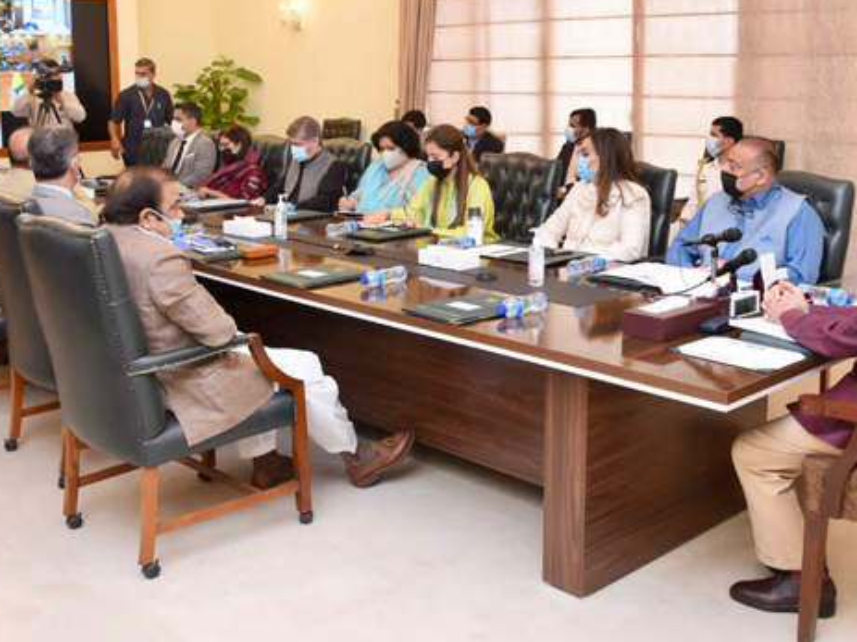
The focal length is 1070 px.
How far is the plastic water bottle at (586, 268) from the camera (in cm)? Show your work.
Opposite edges: (565, 271), (606, 260)
True size ≈ 15.7 cm
Apparent size = √((606 - 565)² + (271 - 260)²) = 42 px
Depth = focal length × true size / apparent size = 1070 × 15.7 / 42 = 400.0 cm
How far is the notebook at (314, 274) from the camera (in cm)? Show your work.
Opposite edges: (272, 282), (364, 268)
True size ≈ 32.8 cm
Apparent size = √((364 - 272)² + (282 - 268)²) = 93 px
Depth = focal length × true size / apparent size = 1070 × 32.8 / 93 = 377.4 cm
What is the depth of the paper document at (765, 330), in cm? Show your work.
Opposite edges: (729, 324), (793, 338)
True size ≈ 18.1 cm
Apparent size = √((793 - 729)² + (338 - 324)²) = 66 px
Depth = focal length × true size / apparent size = 1070 × 18.1 / 66 = 293.4 cm
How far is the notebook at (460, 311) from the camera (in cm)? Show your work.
Opposite edges: (405, 313), (503, 297)
True size ≈ 29.6 cm
Apparent size = √((503 - 405)² + (313 - 297)²) = 99 px
Depth = focal length × true size / apparent size = 1070 × 29.6 / 99 = 319.9 cm
